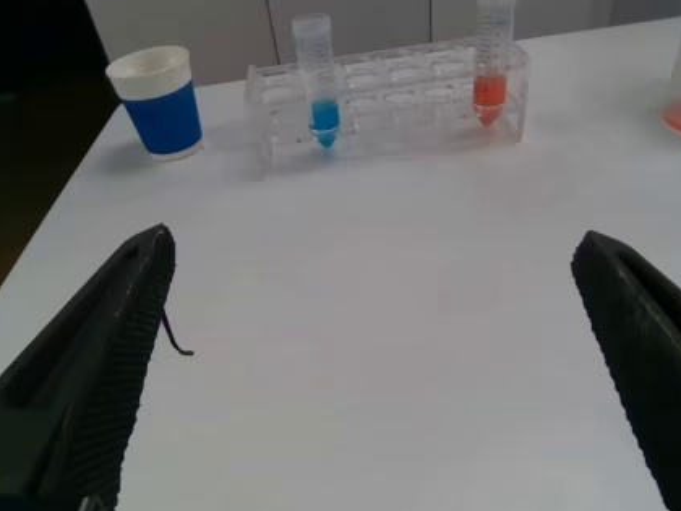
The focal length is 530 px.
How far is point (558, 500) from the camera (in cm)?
23.4
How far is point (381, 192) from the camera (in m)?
0.433
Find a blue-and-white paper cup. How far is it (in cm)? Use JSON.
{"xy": [151, 78], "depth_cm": 46.5}
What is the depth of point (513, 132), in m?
0.463
